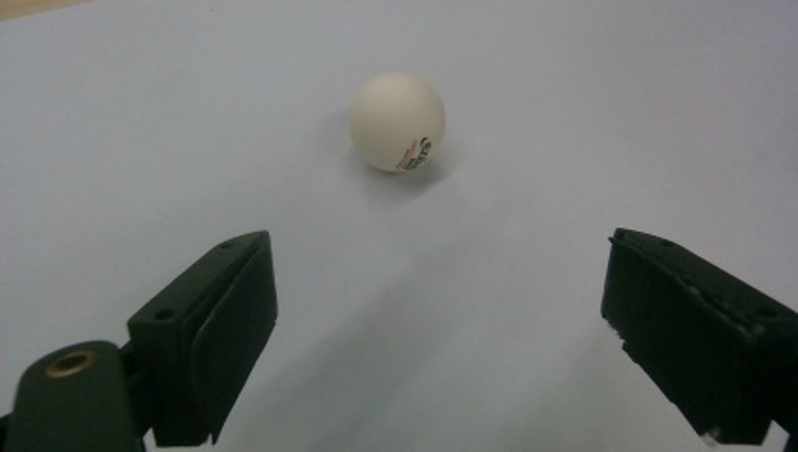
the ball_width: 3.7cm
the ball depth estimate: 15.4cm
